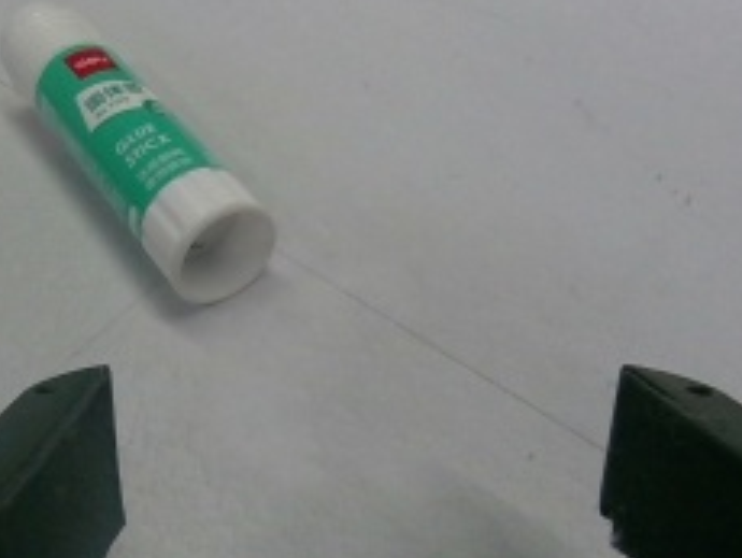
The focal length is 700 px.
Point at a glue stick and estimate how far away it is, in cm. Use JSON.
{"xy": [198, 220], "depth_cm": 13.9}
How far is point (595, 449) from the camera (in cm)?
13.5
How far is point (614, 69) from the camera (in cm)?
19.5
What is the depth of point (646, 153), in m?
0.18
